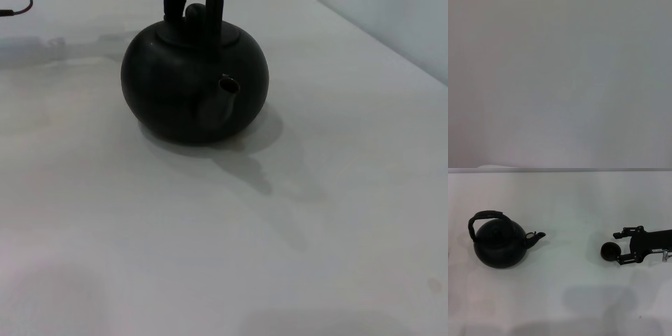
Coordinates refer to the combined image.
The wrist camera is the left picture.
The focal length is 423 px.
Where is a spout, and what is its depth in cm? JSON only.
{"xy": [221, 97], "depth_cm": 28.7}
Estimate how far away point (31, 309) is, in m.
0.236
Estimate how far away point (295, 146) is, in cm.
37.4
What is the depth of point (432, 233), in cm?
30.0
